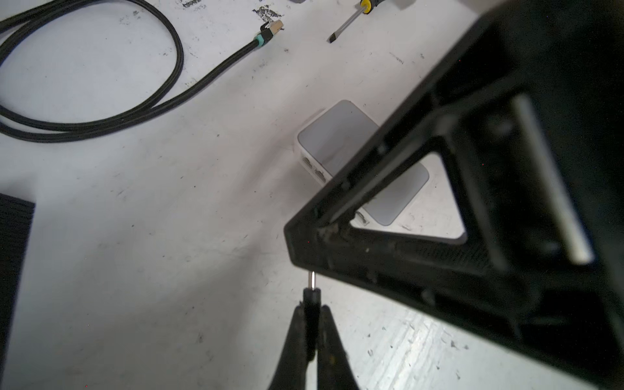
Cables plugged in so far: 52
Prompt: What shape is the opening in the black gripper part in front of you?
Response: The opening is roughly triangular.

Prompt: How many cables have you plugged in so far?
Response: I have plugged in 52 cables so far.

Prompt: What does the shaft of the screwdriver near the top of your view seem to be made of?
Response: The shaft seems to be made of metal.

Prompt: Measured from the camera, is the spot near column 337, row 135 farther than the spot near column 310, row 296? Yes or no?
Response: Yes

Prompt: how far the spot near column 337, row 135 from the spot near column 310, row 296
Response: The segment joining the spot near column 337, row 135 and the spot near column 310, row 296 has a length of 12.7 centimetres.

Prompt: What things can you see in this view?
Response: I can see a black gripper, a looped black cable with a connector, a small grey and white box, a screwdriver tip with part of its handle, and a dark object at the left edge, all on a pale work surface.

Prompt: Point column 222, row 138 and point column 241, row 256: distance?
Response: The distance from point column 222, row 138 to point column 241, row 256 is 10.1 centimetres.

